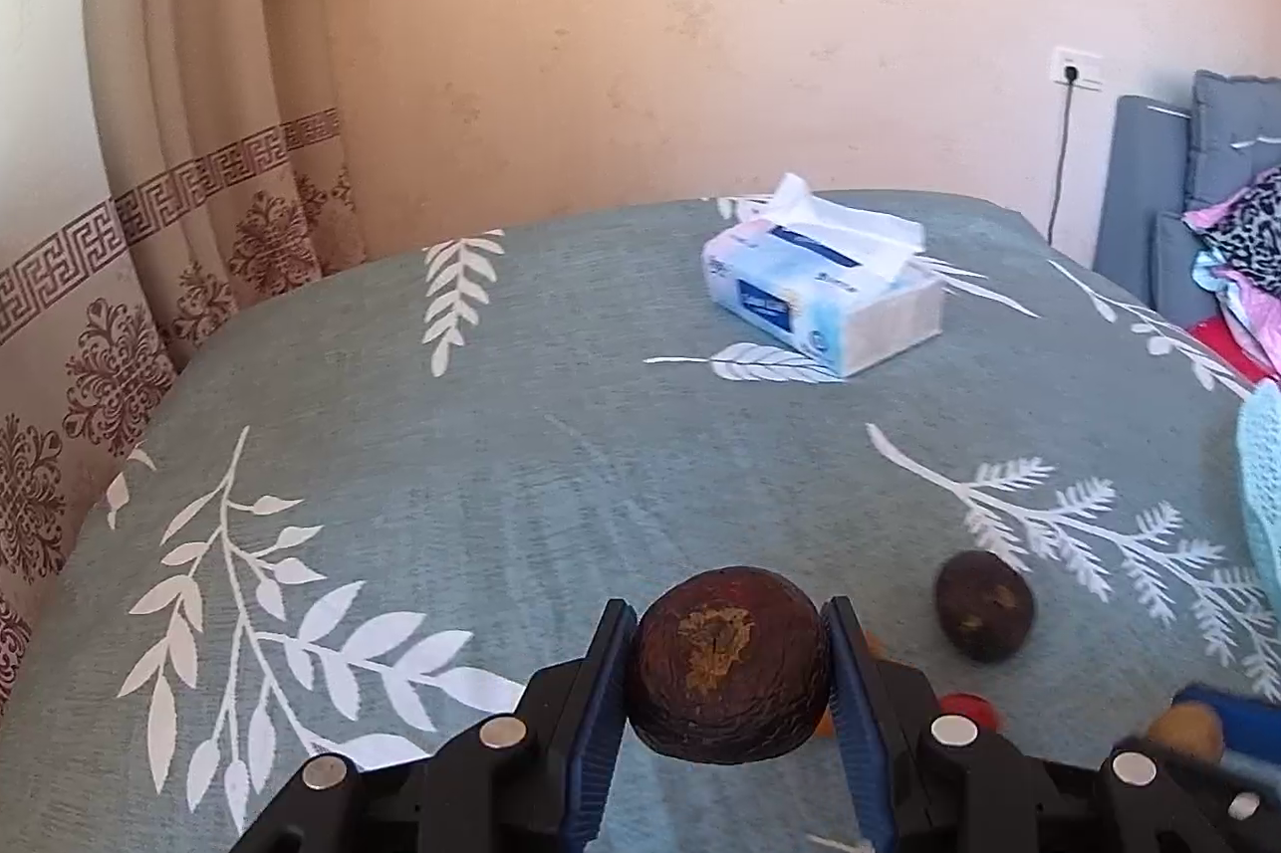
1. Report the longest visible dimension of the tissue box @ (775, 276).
15 centimeters.
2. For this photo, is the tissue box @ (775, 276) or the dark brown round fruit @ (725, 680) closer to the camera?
The dark brown round fruit.
